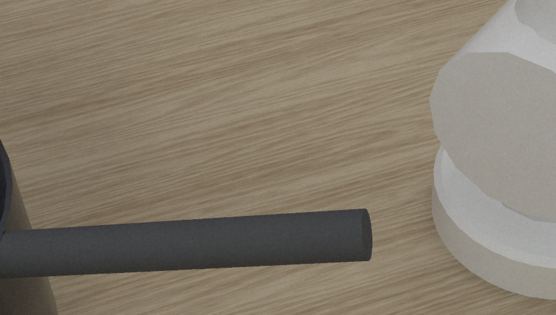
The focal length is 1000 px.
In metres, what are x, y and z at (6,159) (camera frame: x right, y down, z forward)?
(-0.132, 0.001, 0.487)

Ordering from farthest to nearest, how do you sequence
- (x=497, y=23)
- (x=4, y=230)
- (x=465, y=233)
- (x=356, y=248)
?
(x=465, y=233)
(x=497, y=23)
(x=4, y=230)
(x=356, y=248)

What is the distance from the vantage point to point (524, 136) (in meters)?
0.484

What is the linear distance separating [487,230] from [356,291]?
0.080 m

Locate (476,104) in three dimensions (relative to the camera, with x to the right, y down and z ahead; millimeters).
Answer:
(98, -26, 491)

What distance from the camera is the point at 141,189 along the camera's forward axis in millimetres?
626

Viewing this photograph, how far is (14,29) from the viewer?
2.462ft

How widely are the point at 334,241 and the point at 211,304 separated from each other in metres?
0.172

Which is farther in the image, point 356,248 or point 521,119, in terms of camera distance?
point 521,119

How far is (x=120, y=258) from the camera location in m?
0.433

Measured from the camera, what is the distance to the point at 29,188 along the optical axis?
63.3 centimetres

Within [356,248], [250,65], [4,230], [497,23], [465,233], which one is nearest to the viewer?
[356,248]

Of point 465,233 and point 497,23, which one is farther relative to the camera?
point 465,233

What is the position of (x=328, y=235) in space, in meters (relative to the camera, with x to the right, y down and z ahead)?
(0.021, 0.032, 0.407)

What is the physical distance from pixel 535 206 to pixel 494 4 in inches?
10.38

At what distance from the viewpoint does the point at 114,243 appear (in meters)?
0.434

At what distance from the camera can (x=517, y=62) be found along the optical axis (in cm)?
45.7

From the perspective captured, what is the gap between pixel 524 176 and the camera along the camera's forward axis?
50.1 centimetres

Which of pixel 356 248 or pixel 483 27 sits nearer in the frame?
pixel 356 248

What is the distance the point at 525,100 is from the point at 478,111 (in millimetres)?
31

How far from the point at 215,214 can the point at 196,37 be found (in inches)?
6.84

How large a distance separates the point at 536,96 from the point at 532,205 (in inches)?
2.82

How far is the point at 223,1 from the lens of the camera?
757 mm
